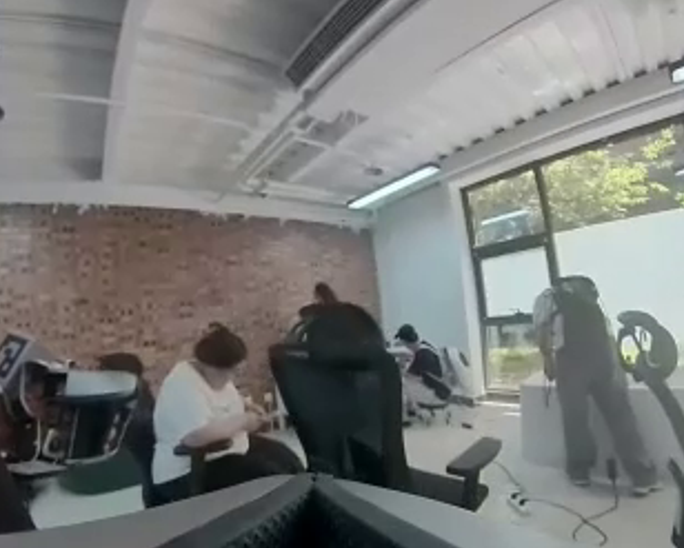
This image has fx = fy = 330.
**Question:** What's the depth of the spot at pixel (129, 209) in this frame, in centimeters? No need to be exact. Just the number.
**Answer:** 393

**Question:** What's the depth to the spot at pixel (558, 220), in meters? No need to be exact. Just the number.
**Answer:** 4.53

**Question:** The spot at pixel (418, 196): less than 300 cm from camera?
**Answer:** Nope.

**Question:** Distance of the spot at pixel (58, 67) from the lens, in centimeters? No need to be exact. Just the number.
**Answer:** 209

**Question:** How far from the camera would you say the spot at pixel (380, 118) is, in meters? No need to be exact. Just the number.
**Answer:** 3.76

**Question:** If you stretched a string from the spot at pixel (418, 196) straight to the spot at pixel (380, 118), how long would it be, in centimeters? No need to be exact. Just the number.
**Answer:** 245

